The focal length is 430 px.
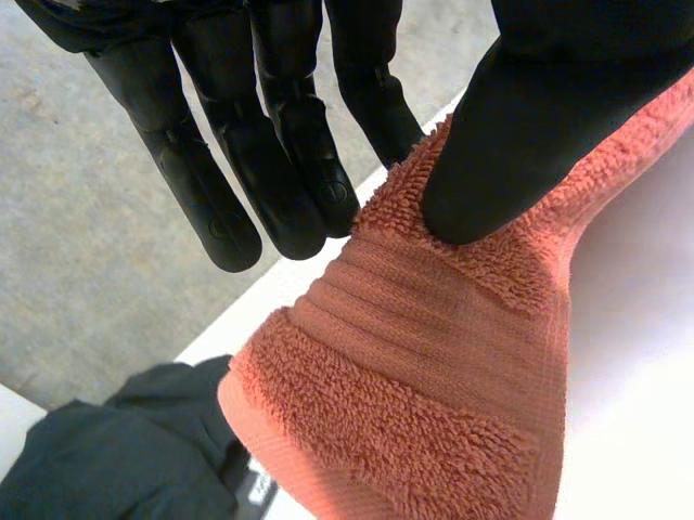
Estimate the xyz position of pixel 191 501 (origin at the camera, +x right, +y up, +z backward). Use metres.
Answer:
(-0.128, -0.195, -0.346)

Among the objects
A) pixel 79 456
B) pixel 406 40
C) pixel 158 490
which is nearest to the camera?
pixel 158 490

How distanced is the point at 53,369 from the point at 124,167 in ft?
1.08

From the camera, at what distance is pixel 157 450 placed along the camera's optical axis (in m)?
0.40

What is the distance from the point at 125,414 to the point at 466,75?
83.7 cm

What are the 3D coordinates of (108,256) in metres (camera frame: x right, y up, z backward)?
(-0.366, 0.011, -0.649)

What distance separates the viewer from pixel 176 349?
72.6 centimetres

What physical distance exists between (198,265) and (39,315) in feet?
0.78

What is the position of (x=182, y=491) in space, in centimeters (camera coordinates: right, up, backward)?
(-13.8, -19.0, -35.2)

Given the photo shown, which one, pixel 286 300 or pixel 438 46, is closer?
pixel 286 300

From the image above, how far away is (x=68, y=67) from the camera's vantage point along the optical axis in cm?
57.5

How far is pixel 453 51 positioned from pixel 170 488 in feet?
2.81

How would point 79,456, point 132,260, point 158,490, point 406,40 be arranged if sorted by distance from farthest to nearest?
point 406,40 > point 132,260 > point 79,456 > point 158,490

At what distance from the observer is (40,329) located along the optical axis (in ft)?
2.07

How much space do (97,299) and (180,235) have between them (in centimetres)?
15.9

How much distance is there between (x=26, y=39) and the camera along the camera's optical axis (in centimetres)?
55.0

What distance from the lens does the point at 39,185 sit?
23.25 inches

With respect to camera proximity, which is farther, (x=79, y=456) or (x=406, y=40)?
(x=406, y=40)

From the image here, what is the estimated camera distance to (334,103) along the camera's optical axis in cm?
75.4

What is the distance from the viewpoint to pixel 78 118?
59.3 cm

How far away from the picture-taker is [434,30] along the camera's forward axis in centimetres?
80.9

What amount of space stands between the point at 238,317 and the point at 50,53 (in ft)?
1.47
